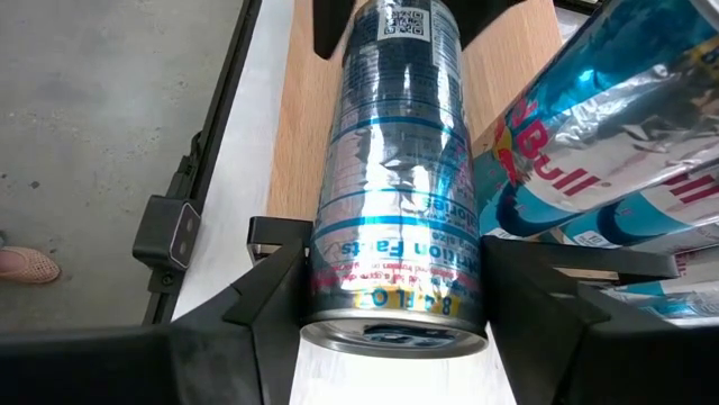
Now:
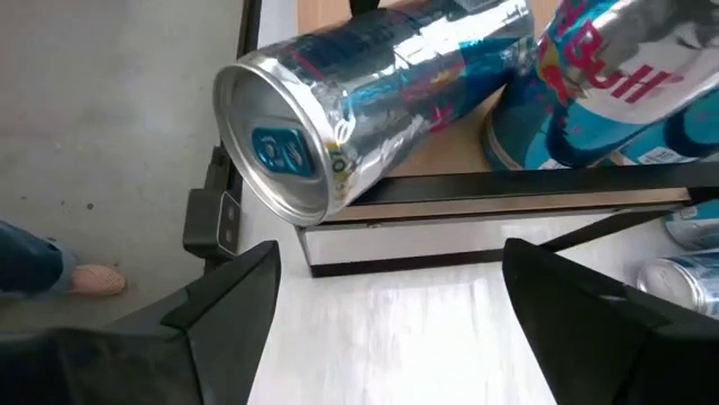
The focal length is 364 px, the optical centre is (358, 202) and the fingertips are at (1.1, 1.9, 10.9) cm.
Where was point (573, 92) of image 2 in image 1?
[521, 177]
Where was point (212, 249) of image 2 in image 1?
[163, 259]
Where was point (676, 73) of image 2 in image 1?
[605, 180]
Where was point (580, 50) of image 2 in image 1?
[530, 143]
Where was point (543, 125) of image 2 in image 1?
[493, 198]
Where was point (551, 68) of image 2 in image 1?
[505, 151]
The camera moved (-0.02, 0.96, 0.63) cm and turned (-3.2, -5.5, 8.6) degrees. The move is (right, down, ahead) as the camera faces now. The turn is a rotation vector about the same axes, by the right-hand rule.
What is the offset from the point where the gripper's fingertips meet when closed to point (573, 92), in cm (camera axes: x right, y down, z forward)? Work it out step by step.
In image 1: (521, 177)
Lens distortion: small
Corrected for the turn = (521, 177) rotated by (3.2, 5.5, -8.6) degrees = (559, 127)
Parallax in y = 127 − 92 = 35 px
Pixels from centre = 127 − 202 = -75 px
Depth = (focal length × move down − pixels from centre × move ahead) / parallax = (364 × 0.96 − (-75) × 0.63) / 35 = (349.44 − (-47.25)) / 35 = 396.69 / 35 = 11.3 cm
Right of the camera = (x − centre x) × depth / focal length = (573 − 358) × 11.3 / 364 = 6.7 cm
Down from the camera = (y − centre y) × depth / focal length = (92 − 202) × 11.3 / 364 = -3.4 cm
Offset = (right, down, depth) − fingertips = (6.7, -3.4, 11.3) − (1.1, 1.9, 10.9) = (5.6, -5.3, 0.4) cm
Is that point where the fingertips would close? no
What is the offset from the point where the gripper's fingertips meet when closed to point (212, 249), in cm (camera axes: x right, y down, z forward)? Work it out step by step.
In image 1: (163, 259)
Lens distortion: small
Corrected for the turn = (163, 259) rotated by (3.2, 5.5, -8.6) degrees = (216, 261)
Parallax in y = 261 − 249 = 12 px
Pixels from centre = 261 − 202 = 59 px
Depth = (focal length × move down − pixels from centre × move ahead) / parallax = (364 × 0.96 − 59 × 0.63) / 12 = (349.44 − 37.17) / 12 = 312.27 / 12 = 26.0 cm
Right of the camera = (x − centre x) × depth / focal length = (212 − 358) × 26.0 / 364 = -10.4 cm
Down from the camera = (y − centre y) × depth / focal length = (249 − 202) × 26.0 / 364 = 3.4 cm
Offset = (right, down, depth) − fingertips = (-10.4, 3.4, 26.0) − (1.1, 1.9, 10.9) = (-11.5, 1.5, 15.1) cm
Is that point where the fingertips would close? no
